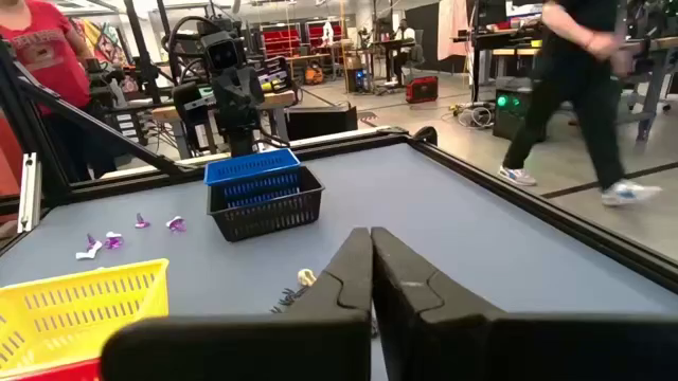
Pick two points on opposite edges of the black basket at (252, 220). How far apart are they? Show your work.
Real span ≈ 14.3 cm
Edge pixels: (212, 216), (321, 192)
Apparent span = √((321 - 212)² + (216 - 192)²) = 112 px
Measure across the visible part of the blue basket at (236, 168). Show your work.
Real span ≈ 14.9 cm
Edge pixels: (204, 176), (294, 156)
Apparent span = √((294 - 204)² + (176 - 156)²) = 92 px
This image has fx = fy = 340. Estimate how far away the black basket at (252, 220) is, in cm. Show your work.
Distance from the camera = focal length × real span / apparent span = 340 × 14.3 / 112 = 43.4 cm
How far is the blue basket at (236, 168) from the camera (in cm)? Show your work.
Distance from the camera = focal length × real span / apparent span = 340 × 14.9 / 92 = 55.1 cm
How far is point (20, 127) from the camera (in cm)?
60.5
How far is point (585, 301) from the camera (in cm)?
29.2
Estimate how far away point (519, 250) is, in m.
0.367
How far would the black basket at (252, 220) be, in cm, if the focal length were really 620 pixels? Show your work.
Distance from the camera = focal length × real span / apparent span = 620 × 14.3 / 112 = 79.2 cm
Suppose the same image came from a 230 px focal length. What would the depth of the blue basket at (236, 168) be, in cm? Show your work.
Distance from the camera = focal length × real span / apparent span = 230 × 14.9 / 92 = 37.2 cm
